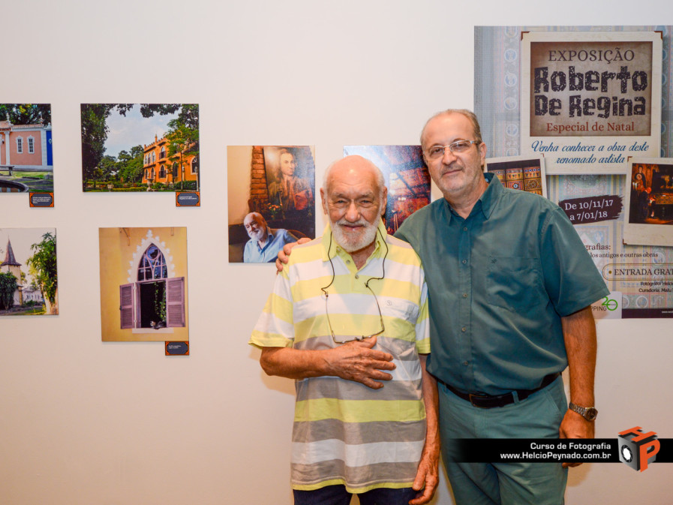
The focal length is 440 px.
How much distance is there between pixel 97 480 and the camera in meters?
2.14

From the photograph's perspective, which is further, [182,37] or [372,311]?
[182,37]

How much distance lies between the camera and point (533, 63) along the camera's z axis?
2.11m

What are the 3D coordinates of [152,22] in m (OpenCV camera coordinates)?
(-0.88, -1.10, 2.08)

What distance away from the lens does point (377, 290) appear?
1.46 m

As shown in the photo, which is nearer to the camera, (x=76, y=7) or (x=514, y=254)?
(x=514, y=254)

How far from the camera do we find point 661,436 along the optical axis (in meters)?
2.22

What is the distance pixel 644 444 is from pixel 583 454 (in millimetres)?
839

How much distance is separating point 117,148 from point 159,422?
1.36m

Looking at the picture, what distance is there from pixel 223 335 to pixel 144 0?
1.66 m

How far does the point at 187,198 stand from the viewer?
2105mm

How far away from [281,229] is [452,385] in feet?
3.46

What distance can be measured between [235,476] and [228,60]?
80.2 inches

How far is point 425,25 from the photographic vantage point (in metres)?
2.08

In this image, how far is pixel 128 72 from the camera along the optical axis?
6.85 ft

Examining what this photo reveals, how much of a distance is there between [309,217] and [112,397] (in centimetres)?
132

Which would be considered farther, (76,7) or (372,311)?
(76,7)

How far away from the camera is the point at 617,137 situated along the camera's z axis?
2.13 meters

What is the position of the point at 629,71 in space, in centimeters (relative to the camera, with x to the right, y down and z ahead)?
(141, -87, 211)

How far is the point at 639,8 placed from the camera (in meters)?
2.12

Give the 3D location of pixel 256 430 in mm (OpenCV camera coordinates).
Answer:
(-402, 888, 2168)
